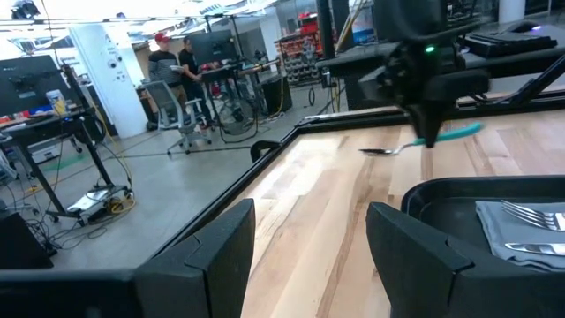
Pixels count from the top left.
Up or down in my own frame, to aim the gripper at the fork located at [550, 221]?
down
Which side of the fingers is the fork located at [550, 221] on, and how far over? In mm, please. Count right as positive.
268
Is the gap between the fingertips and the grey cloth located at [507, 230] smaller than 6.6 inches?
no
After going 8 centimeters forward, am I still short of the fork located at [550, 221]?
yes
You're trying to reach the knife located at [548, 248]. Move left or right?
right
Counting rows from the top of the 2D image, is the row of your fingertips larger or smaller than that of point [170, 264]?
smaller
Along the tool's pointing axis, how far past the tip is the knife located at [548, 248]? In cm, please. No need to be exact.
13
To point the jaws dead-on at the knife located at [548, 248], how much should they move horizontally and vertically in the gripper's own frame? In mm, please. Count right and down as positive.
(241, 115)
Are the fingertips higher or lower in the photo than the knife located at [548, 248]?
higher
